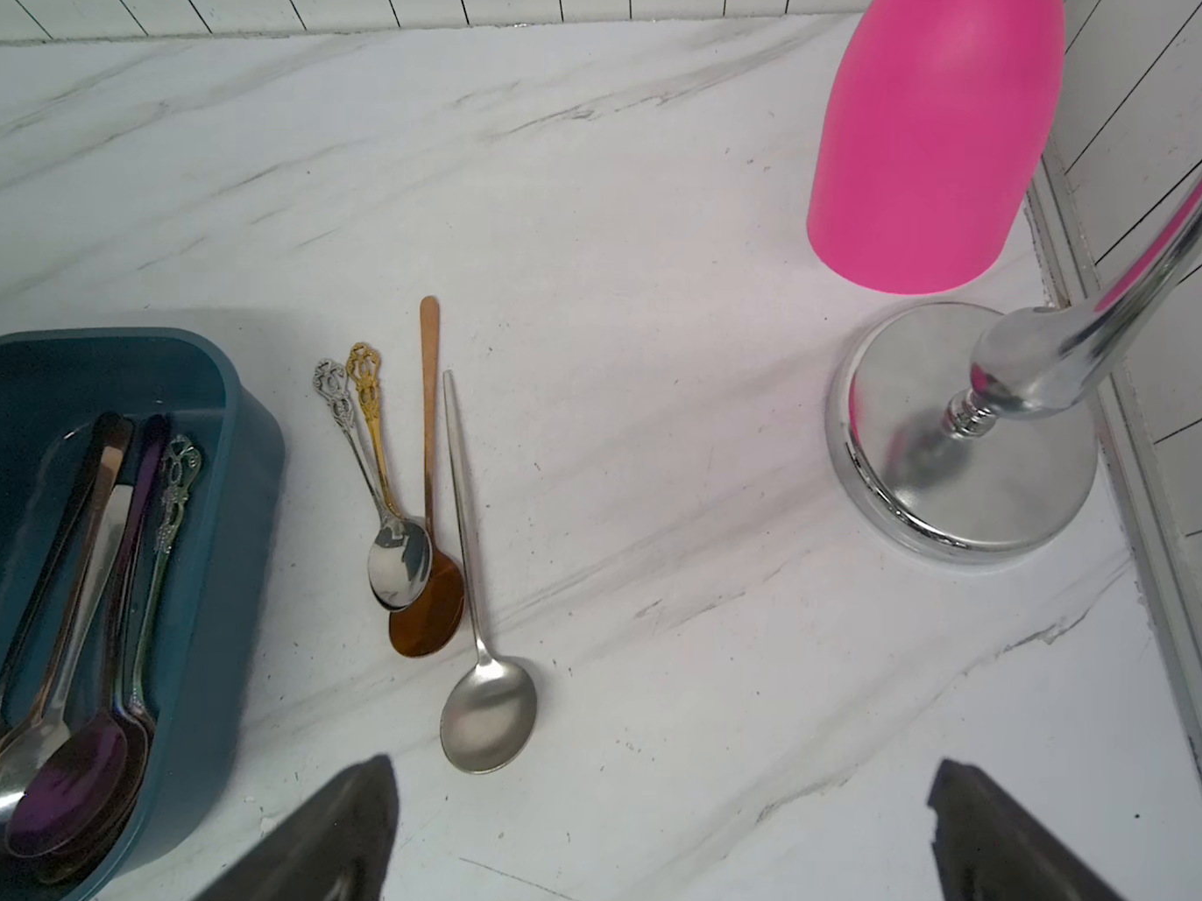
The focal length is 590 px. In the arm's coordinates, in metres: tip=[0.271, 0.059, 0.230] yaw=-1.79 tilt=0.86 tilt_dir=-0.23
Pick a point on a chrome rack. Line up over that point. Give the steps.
Chrome rack: pixel (972, 474)
Where the gripper would land: (656, 750)
Gap right in the image ≈ 0.172 m
Gap up in the image ≈ 0.132 m
Image right, in the arm's axes = (cos(yaw), sin(yaw)) = (cos(-1.79), sin(-1.79)) = (-0.217, -0.976)
Image up, in the arm's axes = (-sin(yaw), cos(yaw)) = (0.976, -0.217)
Move = gap right · image right + gap up · image up = 0.172 · (-0.217, -0.976) + 0.132 · (0.976, -0.217) = (0.092, -0.197) m
Target = tip + move = (0.271, 0.059) + (0.092, -0.197) = (0.363, -0.138) m
Distance to move = √(0.092² + (-0.197)²) = 0.217 m
Already lined up (within 0.02 m)? 0.217 ≥ 0.02, so no
